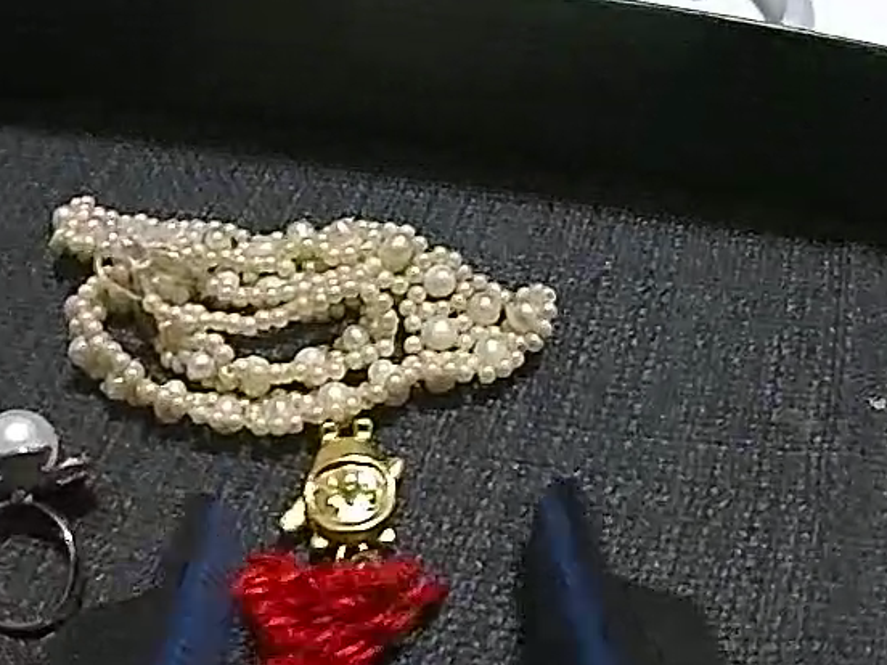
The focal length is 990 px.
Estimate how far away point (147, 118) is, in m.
0.185
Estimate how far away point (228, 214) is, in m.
0.168
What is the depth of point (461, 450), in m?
0.137
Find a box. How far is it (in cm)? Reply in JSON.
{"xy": [331, 0], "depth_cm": 15.4}
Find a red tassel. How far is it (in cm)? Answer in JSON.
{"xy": [322, 624], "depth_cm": 11.6}
